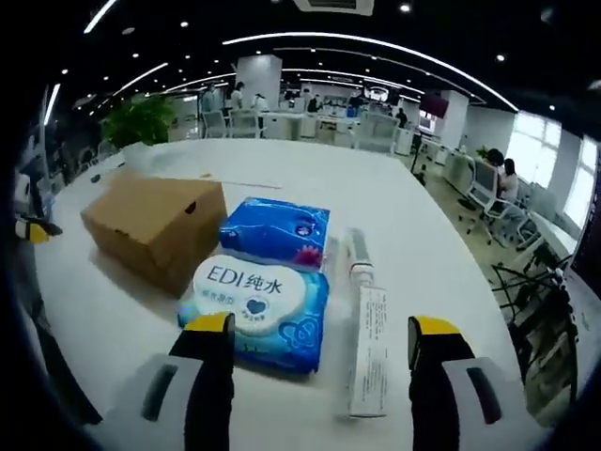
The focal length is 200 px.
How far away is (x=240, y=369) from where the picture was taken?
0.490 ft

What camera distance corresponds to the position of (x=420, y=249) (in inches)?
13.14

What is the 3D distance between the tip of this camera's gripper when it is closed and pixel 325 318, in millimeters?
97

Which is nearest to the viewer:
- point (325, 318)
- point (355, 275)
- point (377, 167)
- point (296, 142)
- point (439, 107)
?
point (325, 318)

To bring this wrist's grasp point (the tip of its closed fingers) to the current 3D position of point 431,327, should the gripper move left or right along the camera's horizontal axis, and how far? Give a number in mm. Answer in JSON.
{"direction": "right", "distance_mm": 50}

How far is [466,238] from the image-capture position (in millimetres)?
1907

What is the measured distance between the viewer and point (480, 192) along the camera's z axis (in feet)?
5.563

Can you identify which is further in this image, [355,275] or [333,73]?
[333,73]

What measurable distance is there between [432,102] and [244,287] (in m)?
3.628

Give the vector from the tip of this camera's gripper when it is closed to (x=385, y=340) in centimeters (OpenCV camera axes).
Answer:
(4.5, 3.3, 0.5)

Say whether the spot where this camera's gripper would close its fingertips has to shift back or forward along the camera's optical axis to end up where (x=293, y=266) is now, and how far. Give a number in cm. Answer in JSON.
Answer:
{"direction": "forward", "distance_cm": 10.0}

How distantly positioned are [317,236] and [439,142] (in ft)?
12.333

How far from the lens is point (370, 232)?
1.193 ft

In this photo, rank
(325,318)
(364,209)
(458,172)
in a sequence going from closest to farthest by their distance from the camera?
(325,318) < (364,209) < (458,172)

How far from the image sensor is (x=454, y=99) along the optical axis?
3782mm

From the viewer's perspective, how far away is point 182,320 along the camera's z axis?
140 mm

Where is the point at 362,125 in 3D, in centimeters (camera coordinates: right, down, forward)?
(55.1, -121.0, 204.4)

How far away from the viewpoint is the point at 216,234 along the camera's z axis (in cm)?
27.5

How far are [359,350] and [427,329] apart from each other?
0.064 metres

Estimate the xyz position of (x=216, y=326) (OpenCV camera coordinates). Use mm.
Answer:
(-52, 51, 87)

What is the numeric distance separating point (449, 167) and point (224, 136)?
4197mm

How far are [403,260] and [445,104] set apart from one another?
3575 mm

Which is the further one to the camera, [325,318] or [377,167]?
[377,167]

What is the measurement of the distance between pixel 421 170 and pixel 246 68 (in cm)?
521.4

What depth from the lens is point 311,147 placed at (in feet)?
2.946

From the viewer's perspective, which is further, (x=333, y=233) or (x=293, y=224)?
(x=333, y=233)

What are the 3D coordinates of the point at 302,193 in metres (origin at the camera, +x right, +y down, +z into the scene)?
(-0.028, -0.086, 0.469)
